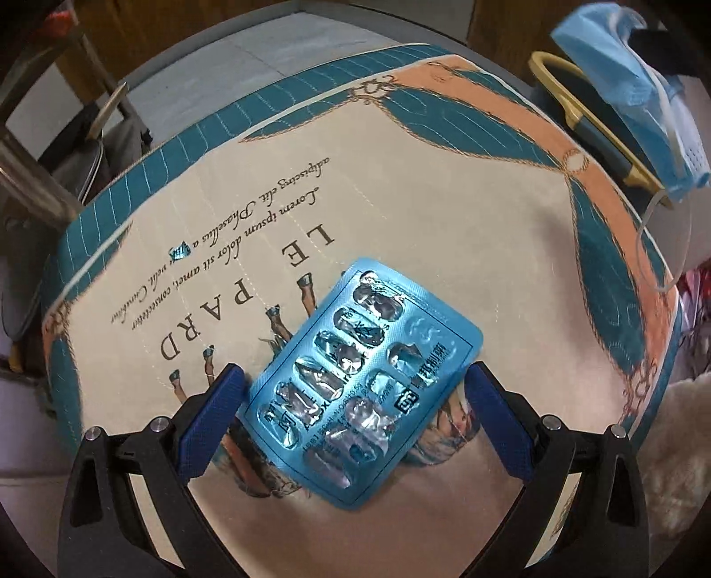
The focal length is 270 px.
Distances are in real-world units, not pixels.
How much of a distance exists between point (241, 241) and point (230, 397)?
81 millimetres

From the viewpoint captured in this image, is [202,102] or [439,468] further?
[202,102]

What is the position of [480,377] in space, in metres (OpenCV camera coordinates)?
(0.050, 0.033, 0.095)

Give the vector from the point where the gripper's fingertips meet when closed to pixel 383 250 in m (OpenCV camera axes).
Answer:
(0.015, -0.055, 0.001)

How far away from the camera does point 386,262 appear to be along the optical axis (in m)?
0.130

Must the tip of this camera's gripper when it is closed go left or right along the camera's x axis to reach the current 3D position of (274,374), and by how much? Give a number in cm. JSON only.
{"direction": "left", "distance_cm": 3.2}

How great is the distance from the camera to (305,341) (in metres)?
0.113

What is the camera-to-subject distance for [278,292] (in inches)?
4.97

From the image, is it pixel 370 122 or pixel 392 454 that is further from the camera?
pixel 370 122

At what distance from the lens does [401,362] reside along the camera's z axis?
0.106 meters

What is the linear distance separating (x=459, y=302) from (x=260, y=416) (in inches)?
4.00

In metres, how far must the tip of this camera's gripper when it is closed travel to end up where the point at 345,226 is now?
0.069

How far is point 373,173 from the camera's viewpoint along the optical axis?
0.484ft

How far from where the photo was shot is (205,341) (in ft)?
0.389

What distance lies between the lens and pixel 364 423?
9.7cm

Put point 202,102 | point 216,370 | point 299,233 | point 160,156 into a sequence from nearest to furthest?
point 216,370 → point 299,233 → point 160,156 → point 202,102

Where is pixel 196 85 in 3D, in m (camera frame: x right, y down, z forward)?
(-0.521, -0.687, 0.602)

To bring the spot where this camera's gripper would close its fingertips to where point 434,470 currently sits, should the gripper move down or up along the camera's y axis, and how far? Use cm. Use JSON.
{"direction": "down", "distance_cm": 4.3}

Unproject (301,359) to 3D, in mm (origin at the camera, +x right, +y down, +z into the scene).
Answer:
(-21, 27, 109)

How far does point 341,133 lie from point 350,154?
0.022 m

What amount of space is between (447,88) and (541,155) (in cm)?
9.6

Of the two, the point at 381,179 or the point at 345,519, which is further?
the point at 381,179

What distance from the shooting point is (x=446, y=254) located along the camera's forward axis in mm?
130

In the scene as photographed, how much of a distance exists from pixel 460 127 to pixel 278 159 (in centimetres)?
12.8

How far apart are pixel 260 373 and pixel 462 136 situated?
7.52 inches

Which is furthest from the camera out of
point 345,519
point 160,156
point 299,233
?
point 160,156

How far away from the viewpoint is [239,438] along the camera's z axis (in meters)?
0.104
